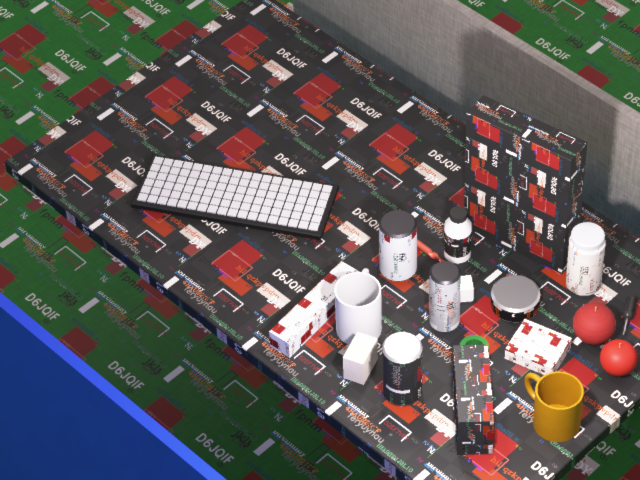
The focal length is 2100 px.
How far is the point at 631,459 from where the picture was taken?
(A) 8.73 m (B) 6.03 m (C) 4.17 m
(C) 4.17 m
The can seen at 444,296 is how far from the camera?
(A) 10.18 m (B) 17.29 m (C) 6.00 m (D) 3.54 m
(D) 3.54 m
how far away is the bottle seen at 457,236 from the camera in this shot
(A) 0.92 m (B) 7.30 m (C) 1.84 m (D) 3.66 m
(D) 3.66 m
